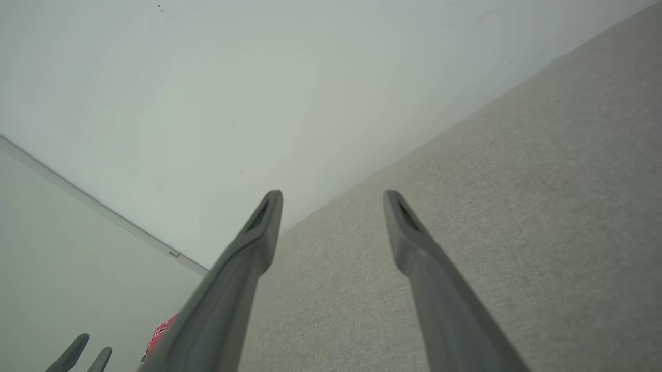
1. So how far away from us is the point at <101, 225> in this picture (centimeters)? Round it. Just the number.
87
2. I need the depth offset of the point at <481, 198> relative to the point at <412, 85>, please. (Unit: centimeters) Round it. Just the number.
-28
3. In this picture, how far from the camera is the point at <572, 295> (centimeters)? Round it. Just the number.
15
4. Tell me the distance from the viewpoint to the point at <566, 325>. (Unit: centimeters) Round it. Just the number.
14
